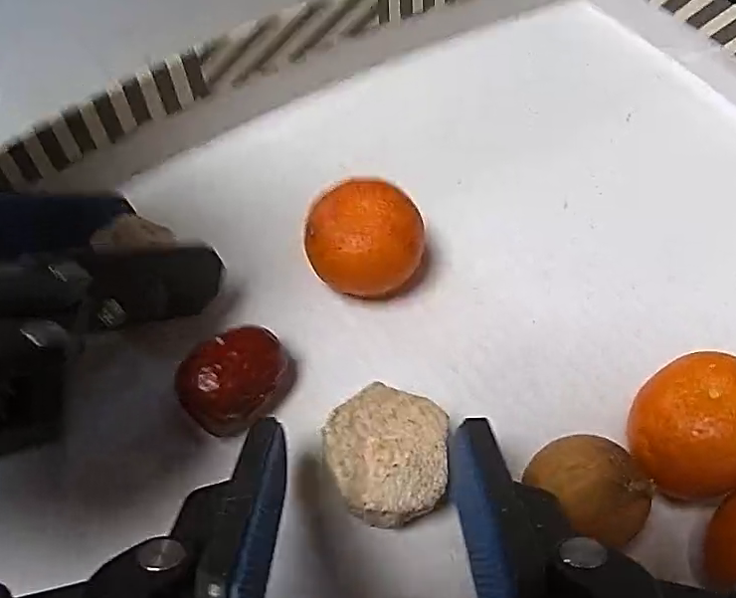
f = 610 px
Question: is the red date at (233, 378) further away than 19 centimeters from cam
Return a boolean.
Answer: False

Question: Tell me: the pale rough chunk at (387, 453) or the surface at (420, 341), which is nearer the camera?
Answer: The closer one is the pale rough chunk at (387, 453).

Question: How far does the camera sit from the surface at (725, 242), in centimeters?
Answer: I'd estimate 16.8 centimeters.

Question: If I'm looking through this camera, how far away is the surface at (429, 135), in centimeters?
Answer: I'd estimate 19.9 centimeters.

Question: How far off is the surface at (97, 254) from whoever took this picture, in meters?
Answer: About 0.119 meters from the camera.

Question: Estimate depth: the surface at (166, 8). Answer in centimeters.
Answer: Roughly 203.8 centimeters from the viewpoint.

